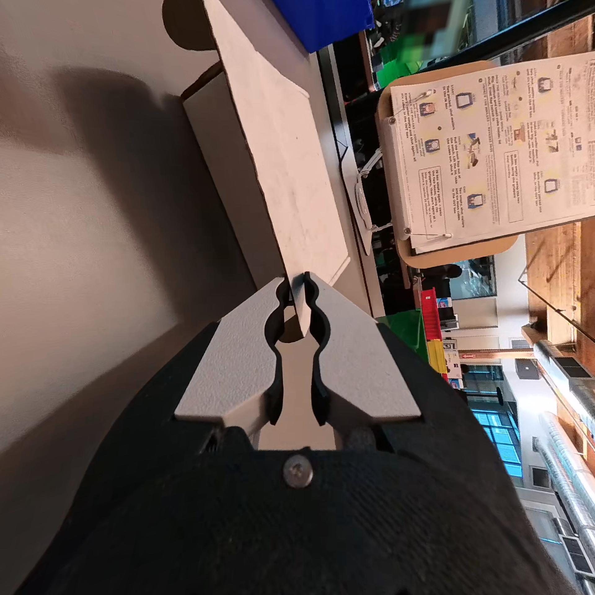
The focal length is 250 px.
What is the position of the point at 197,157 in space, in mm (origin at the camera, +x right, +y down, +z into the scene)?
(-67, -94, 168)

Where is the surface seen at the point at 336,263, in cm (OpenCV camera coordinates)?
(3.3, -2.9, 21.5)

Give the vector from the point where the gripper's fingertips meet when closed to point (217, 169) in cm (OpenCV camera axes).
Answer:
(-5.3, -7.0, 1.2)

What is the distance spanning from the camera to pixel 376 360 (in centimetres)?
7.9

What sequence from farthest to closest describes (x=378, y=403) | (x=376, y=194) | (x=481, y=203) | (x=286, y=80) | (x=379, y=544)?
(x=376, y=194)
(x=481, y=203)
(x=286, y=80)
(x=378, y=403)
(x=379, y=544)

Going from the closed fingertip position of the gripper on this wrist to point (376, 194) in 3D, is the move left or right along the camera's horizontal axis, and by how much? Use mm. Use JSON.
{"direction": "right", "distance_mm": 532}

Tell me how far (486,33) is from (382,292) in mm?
5745

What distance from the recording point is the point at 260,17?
0.274 m

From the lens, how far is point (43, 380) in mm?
89

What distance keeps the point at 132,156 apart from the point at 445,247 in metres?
0.511

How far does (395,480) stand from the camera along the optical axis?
0.048 meters

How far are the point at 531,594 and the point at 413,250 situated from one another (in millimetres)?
496

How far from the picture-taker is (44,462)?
87 millimetres

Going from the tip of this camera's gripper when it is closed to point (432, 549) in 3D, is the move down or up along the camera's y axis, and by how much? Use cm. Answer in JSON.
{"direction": "down", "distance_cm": 5.5}

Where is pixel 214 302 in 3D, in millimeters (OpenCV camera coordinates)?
(-54, 4, 164)

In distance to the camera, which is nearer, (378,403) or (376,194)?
(378,403)

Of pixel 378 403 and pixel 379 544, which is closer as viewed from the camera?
pixel 379 544

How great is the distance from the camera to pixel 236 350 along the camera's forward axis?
8.2 centimetres

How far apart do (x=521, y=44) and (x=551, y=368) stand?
230.96 inches

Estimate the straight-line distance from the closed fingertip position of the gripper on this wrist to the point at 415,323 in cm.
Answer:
35.8

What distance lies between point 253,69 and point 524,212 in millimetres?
575

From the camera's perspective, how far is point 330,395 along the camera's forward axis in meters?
0.069

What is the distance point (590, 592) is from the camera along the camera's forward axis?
15.127ft

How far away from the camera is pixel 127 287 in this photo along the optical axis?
119mm

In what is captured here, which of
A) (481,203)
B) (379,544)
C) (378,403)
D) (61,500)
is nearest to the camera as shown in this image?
(379,544)

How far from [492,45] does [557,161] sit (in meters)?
0.410
